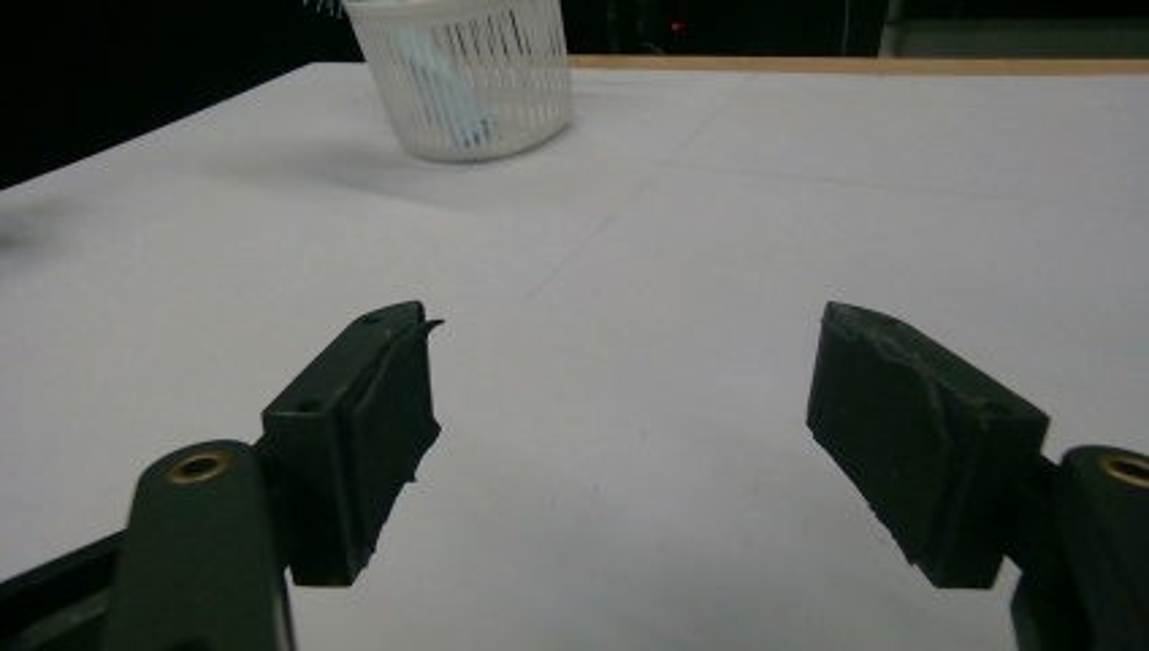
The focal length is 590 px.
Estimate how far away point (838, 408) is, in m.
0.095
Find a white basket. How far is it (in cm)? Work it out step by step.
Pixel: (467, 63)
Edge pixels: (375, 80), (567, 80)
Apparent size = 567 - 375 = 192 px
Actual size ≈ 11.6 cm
Distance from the camera = focal length · actual size / apparent size = 590 · 11.6 / 192 = 35.6 cm
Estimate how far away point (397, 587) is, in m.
0.154
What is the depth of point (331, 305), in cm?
26.3
